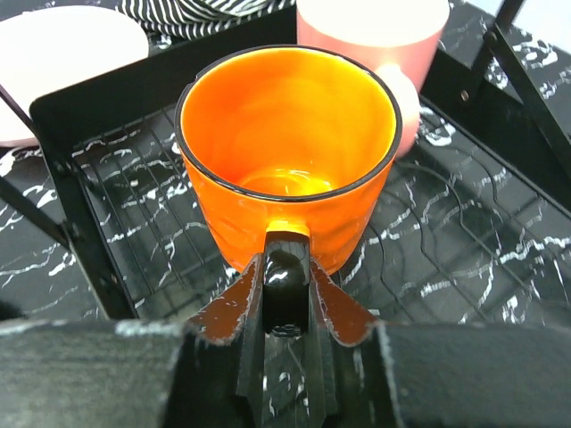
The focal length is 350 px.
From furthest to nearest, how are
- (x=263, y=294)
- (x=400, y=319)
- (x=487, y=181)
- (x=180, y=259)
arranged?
1. (x=487, y=181)
2. (x=180, y=259)
3. (x=400, y=319)
4. (x=263, y=294)

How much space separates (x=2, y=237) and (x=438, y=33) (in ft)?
1.08

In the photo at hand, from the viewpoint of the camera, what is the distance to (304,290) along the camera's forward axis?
0.11 meters

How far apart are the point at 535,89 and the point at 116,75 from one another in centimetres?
28.7

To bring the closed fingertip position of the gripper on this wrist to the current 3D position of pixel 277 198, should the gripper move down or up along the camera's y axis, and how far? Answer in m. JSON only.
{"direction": "up", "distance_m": 0.026}

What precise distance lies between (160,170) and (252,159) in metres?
0.14

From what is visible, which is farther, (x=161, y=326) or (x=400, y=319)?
(x=400, y=319)

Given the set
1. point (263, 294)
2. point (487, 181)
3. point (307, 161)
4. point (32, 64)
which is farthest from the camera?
point (32, 64)

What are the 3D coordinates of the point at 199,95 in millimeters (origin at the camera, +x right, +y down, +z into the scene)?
(-37, -50, 143)

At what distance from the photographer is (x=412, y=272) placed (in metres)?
0.24

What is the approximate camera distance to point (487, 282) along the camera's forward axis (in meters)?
0.24

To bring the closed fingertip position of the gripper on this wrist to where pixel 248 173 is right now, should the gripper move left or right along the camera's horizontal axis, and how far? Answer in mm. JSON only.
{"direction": "left", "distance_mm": 21}

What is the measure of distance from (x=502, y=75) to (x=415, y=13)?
0.23 metres

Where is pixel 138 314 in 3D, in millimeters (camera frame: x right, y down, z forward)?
(-101, 64, 232)

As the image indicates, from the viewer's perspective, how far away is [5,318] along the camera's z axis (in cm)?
23.3

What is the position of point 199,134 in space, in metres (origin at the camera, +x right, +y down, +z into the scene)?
(-0.038, -0.035, 0.147)

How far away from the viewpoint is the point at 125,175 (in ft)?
0.97

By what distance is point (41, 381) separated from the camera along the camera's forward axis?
30 millimetres

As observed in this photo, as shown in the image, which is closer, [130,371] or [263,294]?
[130,371]

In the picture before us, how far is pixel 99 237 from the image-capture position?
22.3 centimetres

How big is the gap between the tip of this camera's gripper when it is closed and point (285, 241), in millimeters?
38

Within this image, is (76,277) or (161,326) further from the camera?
(76,277)

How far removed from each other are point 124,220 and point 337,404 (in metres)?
0.26

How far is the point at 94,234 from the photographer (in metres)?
0.22

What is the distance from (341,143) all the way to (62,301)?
0.706 ft

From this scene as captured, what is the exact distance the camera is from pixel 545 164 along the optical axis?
23.4 centimetres

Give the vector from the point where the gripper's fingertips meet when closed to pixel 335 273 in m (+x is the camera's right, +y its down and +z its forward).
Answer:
(0.035, 0.019, 0.096)
